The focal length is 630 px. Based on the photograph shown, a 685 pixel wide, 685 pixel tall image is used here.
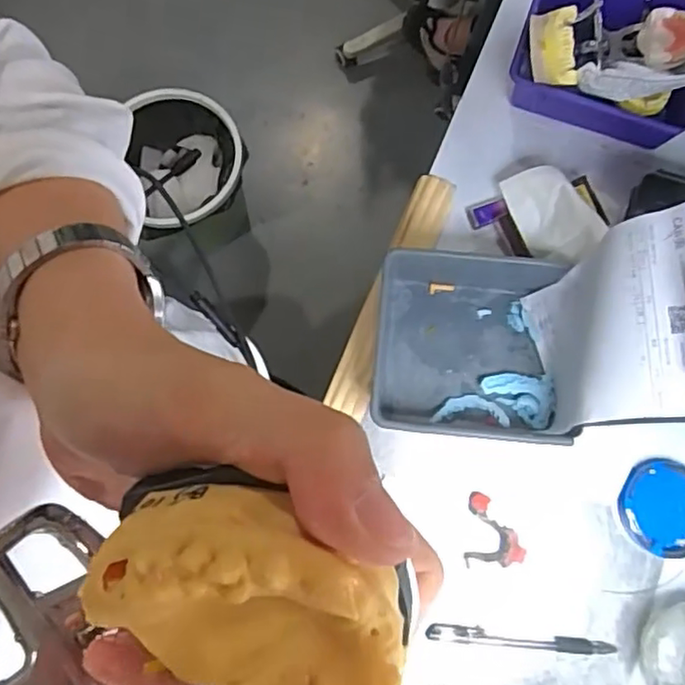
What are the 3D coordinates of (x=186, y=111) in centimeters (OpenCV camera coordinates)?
(-31.3, -46.6, 123.4)

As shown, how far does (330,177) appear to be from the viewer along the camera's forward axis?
5.212 ft

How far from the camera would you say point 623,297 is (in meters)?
0.461

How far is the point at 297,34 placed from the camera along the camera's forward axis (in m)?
1.926

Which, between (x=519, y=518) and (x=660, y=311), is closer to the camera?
(x=660, y=311)

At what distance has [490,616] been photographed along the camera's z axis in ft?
1.864

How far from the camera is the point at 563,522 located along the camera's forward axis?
22.62 inches

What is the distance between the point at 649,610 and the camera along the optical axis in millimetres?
568

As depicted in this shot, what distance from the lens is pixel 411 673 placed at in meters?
0.569

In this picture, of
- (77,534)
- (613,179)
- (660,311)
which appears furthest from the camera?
(613,179)

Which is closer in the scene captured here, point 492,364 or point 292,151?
point 492,364

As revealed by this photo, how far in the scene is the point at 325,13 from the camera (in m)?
1.851

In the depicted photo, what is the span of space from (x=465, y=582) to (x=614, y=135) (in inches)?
17.55

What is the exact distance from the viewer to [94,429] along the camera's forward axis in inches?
6.19

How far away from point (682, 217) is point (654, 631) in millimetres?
330

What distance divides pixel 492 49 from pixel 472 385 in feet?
1.213

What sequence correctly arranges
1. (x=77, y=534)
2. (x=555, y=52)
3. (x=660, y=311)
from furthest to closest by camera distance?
(x=555, y=52) → (x=660, y=311) → (x=77, y=534)

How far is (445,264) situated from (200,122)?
85.4cm

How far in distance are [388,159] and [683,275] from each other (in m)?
1.168

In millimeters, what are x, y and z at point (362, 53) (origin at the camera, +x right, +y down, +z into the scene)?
(49, -708, 1472)

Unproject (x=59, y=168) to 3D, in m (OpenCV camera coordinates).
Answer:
(-0.113, -0.071, 0.250)

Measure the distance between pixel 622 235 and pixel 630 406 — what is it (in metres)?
0.129

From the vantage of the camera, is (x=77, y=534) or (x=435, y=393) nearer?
(x=77, y=534)
